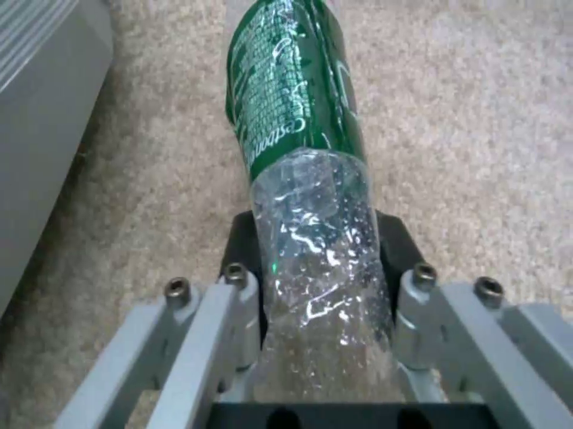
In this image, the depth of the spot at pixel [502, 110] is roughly 0.18 m.
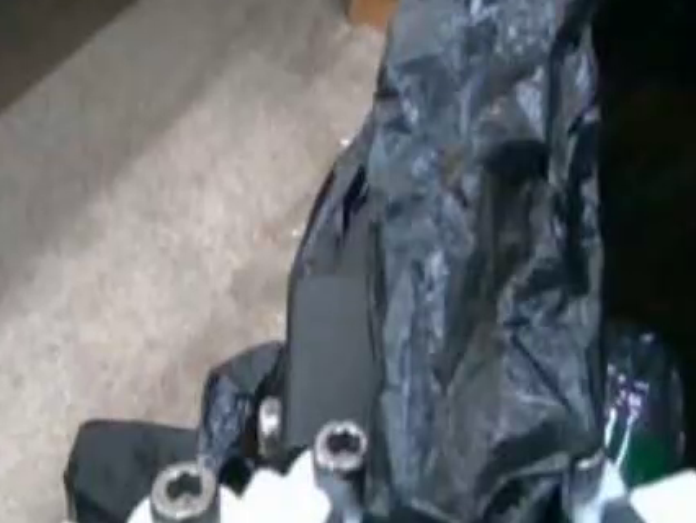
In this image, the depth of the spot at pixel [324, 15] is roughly 1.03 m.
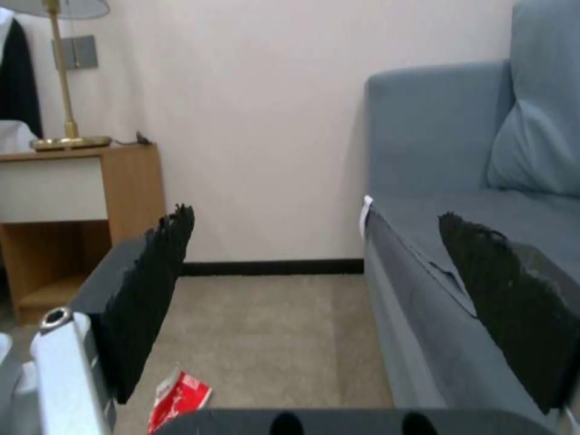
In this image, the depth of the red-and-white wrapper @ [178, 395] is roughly 0.66 m.
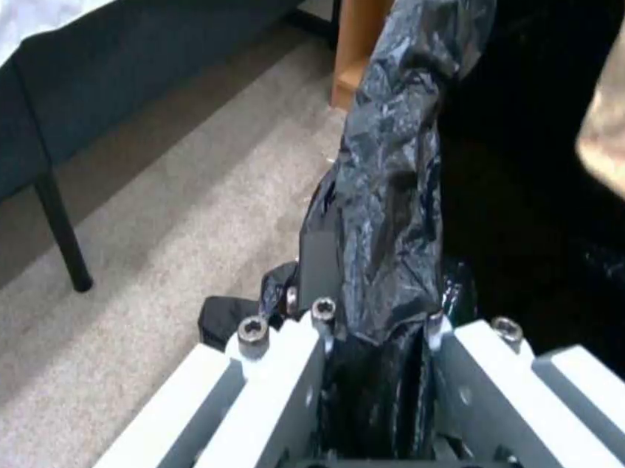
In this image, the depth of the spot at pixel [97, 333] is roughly 0.56 m.
